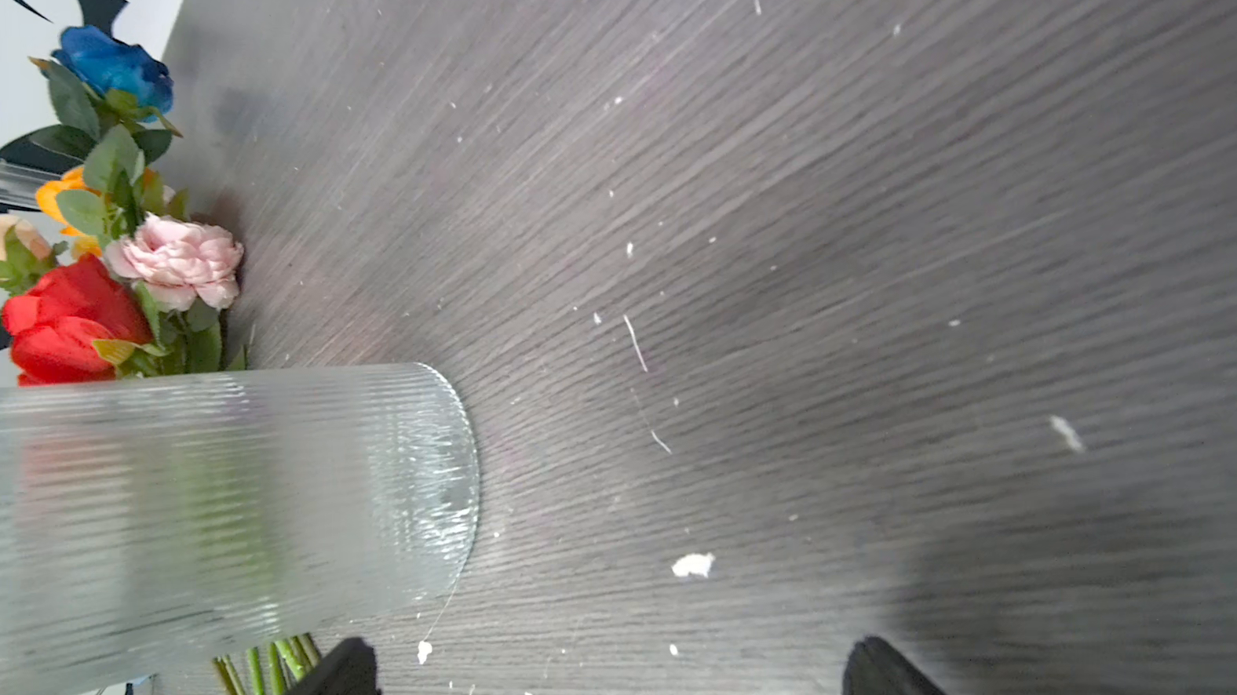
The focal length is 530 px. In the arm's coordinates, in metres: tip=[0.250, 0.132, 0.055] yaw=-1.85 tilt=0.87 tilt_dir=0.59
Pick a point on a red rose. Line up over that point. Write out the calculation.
Red rose: pixel (80, 309)
Where the gripper would land: (736, 592)
Offset right in the picture ≈ -0.353 m
Offset up in the picture ≈ 0.089 m
Picture right, in the arm's axes = (cos(yaw), sin(yaw)) = (cos(-1.85), sin(-1.85)) = (-0.276, -0.961)
Picture up, in the arm's axes = (-sin(yaw), cos(yaw)) = (0.961, -0.276)
Move = offset right * picture right + offset up * picture up = -0.353 * (-0.276, -0.961) + 0.089 * (0.961, -0.276) = (0.183, 0.315) m
New position = tip + move = (0.250, 0.132) + (0.183, 0.315) = (0.433, 0.447) m
Distance to move = sqrt(0.183^2 + 0.315^2) = 0.364 m
Lined up before the move (within 0.02 m)? 0.364 >= 0.02, so no
